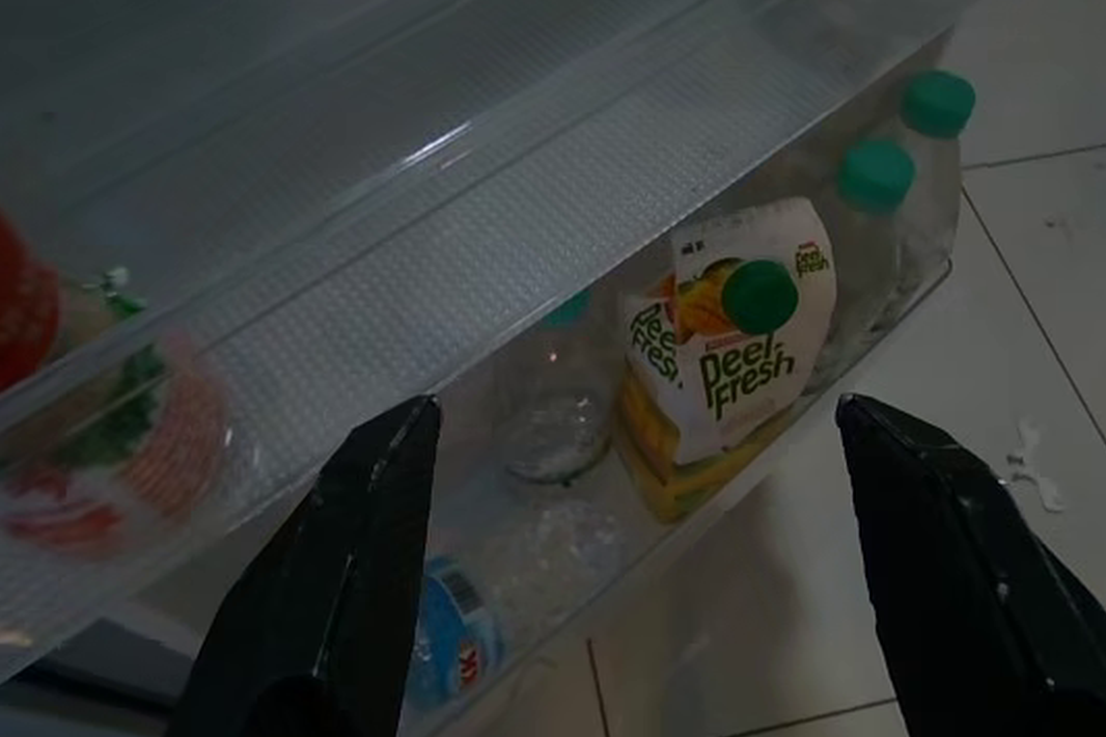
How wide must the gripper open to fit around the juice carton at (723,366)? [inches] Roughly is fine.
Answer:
3
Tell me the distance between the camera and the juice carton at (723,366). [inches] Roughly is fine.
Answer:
12
